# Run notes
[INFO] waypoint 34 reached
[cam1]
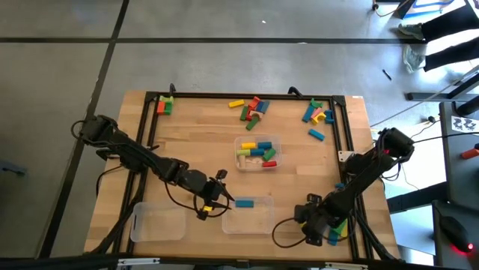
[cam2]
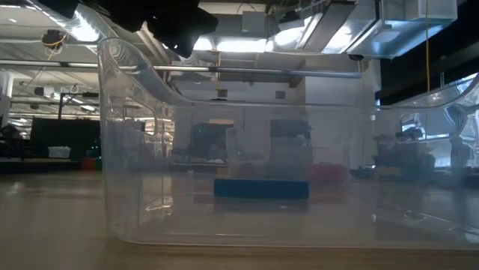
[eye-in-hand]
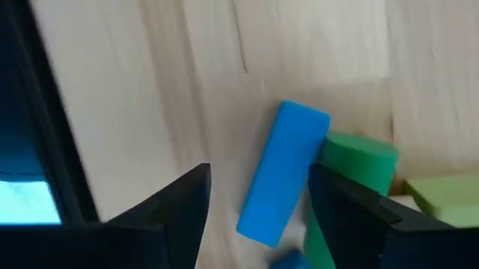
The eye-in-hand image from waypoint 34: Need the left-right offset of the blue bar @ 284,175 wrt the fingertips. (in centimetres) 1.1 cm right.
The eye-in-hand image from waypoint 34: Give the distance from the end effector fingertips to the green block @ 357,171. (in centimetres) 3.9 cm.
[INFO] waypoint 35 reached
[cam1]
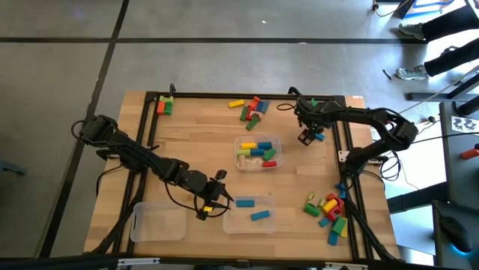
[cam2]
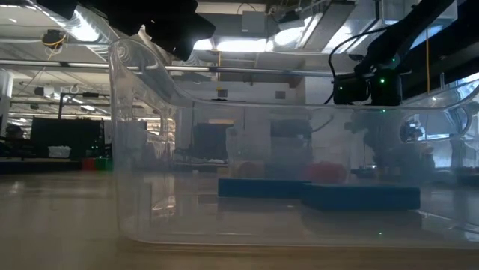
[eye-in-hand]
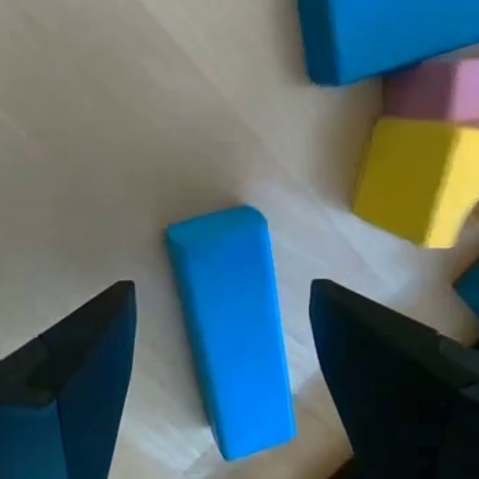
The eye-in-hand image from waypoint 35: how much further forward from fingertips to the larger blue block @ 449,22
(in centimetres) 2.2 cm.
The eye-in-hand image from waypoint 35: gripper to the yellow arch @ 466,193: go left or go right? Right.
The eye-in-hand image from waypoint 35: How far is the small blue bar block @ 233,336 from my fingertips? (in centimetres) 1.7 cm.
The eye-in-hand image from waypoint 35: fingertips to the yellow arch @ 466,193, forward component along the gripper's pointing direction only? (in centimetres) 0.7 cm.
